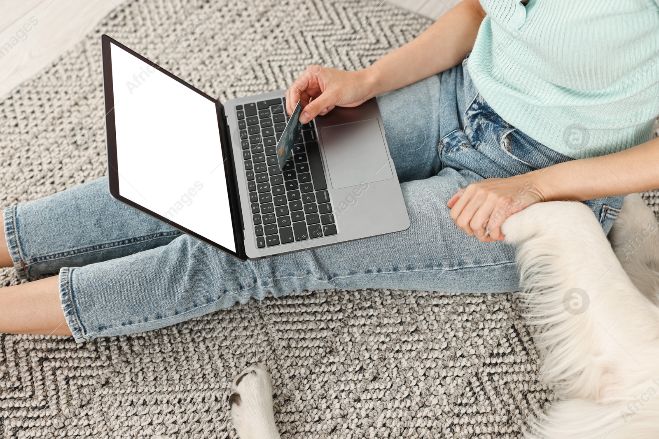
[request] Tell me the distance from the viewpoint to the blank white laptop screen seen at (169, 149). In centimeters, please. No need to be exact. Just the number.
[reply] 72
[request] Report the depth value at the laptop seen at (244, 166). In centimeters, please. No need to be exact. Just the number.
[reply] 78
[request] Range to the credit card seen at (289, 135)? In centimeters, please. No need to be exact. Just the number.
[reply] 74
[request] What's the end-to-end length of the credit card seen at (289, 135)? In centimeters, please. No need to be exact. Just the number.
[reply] 9
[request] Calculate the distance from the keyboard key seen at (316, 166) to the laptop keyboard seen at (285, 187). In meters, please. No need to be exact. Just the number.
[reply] 0.05
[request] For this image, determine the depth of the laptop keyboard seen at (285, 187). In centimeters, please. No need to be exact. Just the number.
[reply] 76
